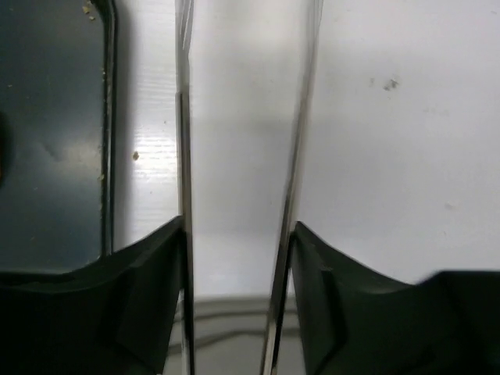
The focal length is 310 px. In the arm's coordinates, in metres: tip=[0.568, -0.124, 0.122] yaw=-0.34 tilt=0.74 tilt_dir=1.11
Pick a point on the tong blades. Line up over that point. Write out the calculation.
Tong blades: pixel (182, 156)
Spot straight below the gripper: (229, 192)
Offset right in the image ≈ -0.037 m
Offset up in the image ≈ 0.029 m
Image right, in the arm's axes = (cos(yaw), sin(yaw)) = (cos(-0.34), sin(-0.34)) = (0.943, -0.333)
Image up, in the arm's axes = (-sin(yaw), cos(yaw)) = (0.333, 0.943)
Move = offset right * image right + offset up * image up = -0.037 * (0.943, -0.333) + 0.029 * (0.333, 0.943) = (-0.025, 0.040) m
Target = tip + move = (0.568, -0.124) + (-0.025, 0.040) = (0.543, -0.084) m
Length of the move = sqrt((-0.025)^2 + 0.040^2) = 0.047 m
Lined up to begin with (within 0.02 m)? 0.047 >= 0.02, so no
